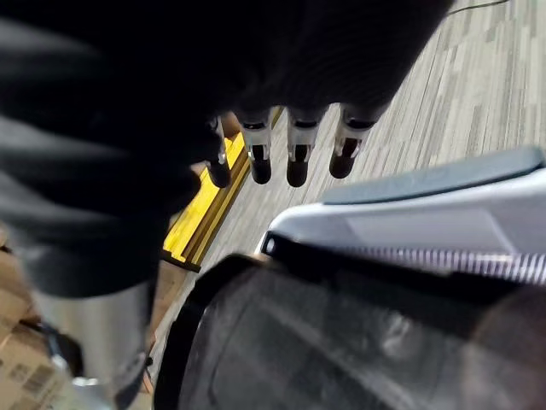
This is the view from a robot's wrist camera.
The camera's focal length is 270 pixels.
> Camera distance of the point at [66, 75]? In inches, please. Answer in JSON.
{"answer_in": 2.2}
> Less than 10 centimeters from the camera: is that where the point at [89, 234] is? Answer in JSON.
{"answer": true}
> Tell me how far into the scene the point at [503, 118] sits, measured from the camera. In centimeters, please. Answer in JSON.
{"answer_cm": 72.6}
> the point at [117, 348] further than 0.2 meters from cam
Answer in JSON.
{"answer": false}
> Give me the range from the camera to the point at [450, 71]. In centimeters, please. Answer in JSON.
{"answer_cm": 95.9}
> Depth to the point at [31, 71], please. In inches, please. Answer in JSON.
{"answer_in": 2.2}
